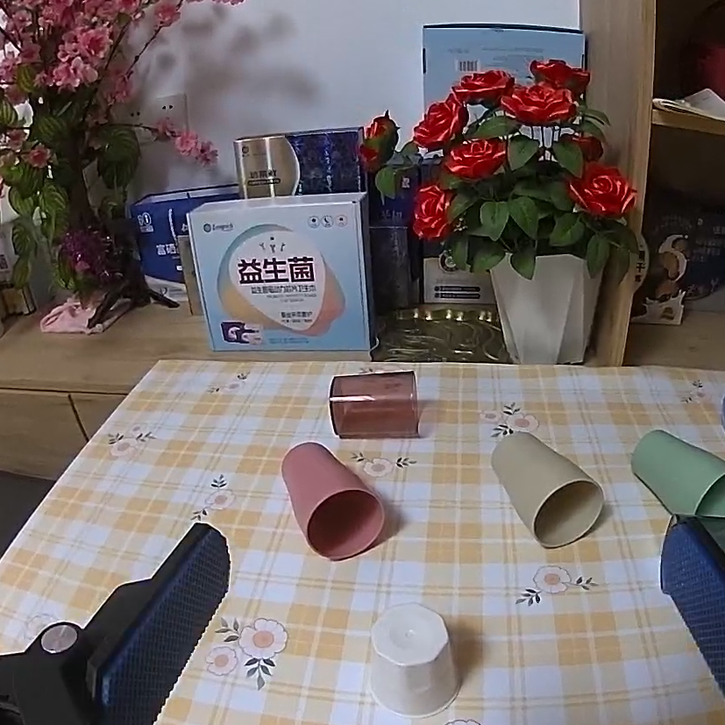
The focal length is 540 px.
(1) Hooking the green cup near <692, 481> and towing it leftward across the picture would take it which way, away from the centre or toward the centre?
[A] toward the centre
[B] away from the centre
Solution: A
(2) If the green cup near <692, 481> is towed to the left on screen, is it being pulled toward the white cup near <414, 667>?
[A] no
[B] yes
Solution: B
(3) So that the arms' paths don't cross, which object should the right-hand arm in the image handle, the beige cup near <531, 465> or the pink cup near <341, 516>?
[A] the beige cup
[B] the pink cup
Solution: A
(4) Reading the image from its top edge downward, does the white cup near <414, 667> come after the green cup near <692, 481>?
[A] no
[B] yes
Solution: B
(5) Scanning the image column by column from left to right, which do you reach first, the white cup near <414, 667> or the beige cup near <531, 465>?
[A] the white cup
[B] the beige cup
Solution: A
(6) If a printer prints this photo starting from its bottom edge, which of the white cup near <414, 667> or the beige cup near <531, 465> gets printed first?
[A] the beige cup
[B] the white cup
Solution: B
